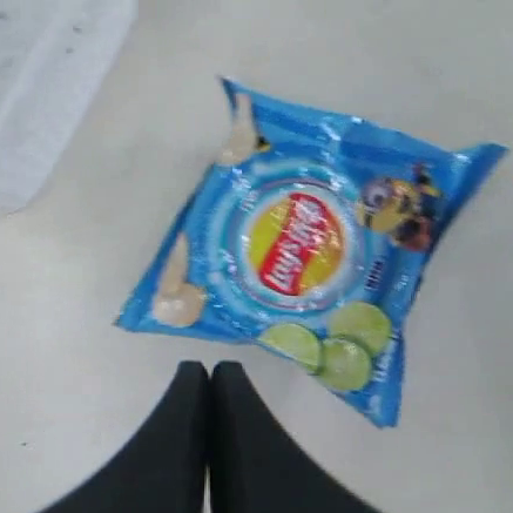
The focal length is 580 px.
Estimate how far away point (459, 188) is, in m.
0.230
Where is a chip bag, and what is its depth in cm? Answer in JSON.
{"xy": [295, 255], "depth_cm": 23.9}
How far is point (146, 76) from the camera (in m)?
0.291
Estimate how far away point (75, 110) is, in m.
0.276
